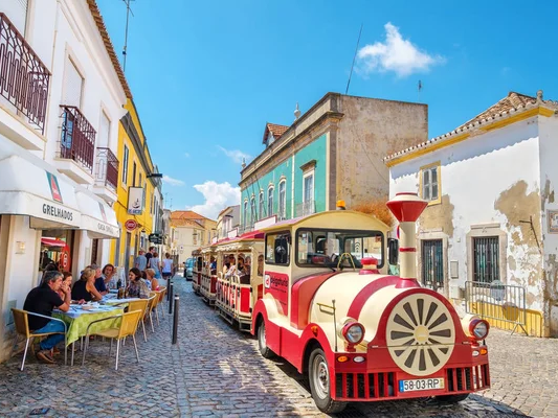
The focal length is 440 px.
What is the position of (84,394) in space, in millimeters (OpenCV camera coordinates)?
(-2185, 2085, 4908)

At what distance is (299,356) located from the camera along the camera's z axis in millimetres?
5280

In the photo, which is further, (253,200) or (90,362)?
(253,200)

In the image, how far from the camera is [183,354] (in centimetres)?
715

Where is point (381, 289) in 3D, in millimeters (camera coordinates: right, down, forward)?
(1102, 871, 4677)

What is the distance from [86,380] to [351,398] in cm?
334

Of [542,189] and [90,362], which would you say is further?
[542,189]

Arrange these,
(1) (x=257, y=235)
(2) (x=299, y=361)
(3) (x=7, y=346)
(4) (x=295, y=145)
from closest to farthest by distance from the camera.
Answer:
1. (2) (x=299, y=361)
2. (3) (x=7, y=346)
3. (1) (x=257, y=235)
4. (4) (x=295, y=145)

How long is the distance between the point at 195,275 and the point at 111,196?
8.63 metres

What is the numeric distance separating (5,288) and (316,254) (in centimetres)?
432

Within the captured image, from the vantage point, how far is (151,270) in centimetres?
1036

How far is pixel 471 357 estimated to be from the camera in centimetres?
449

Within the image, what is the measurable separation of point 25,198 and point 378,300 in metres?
3.96

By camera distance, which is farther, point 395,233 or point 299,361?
point 395,233

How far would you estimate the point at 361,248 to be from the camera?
6508mm

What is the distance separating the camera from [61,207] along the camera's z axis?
228 inches

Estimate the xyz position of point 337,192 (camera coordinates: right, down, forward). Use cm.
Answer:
(234, -65, 1741)

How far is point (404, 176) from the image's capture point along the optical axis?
47.8ft

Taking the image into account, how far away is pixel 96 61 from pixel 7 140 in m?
5.83

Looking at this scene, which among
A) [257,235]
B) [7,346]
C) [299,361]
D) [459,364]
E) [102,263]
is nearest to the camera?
[459,364]

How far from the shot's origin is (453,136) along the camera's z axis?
1224 centimetres

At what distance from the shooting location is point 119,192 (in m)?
14.2

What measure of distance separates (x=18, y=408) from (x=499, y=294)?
1006cm
